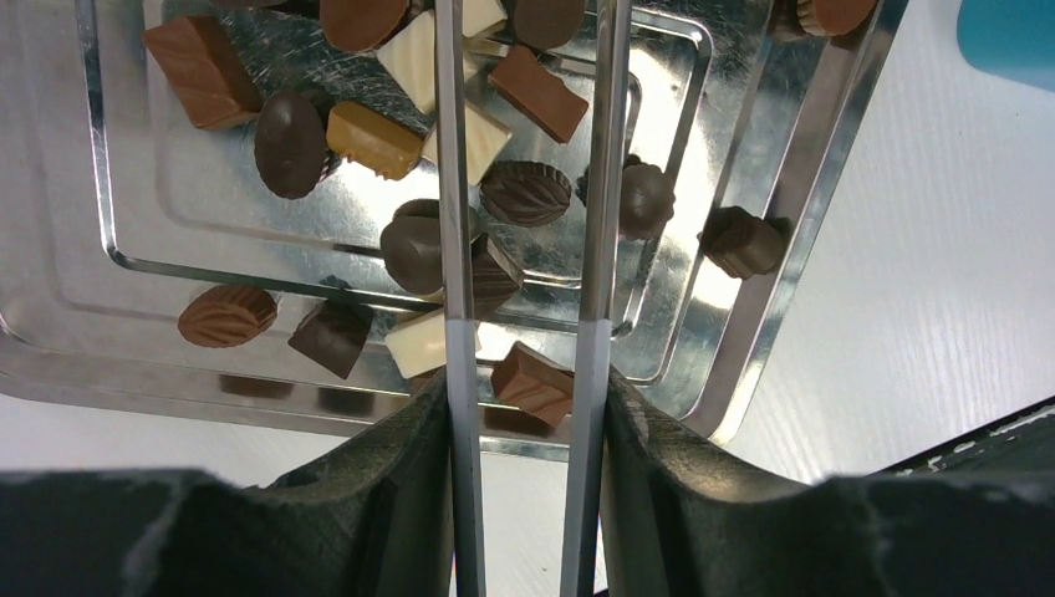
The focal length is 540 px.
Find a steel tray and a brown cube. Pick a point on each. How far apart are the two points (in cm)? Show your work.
Steel tray: at (144, 218), depth ≈ 21.1 cm
Brown cube: at (188, 44), depth ≈ 17.5 cm
Difference across the image ≈ 6.6 cm
Depth difference = 21.1 - 17.5 = 3.6 cm
Total distance = √(difference across the image² + depth difference²) = √(6.6² + 3.6²) = 7.5 cm
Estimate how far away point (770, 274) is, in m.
0.232
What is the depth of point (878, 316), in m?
0.254
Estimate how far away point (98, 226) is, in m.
0.211
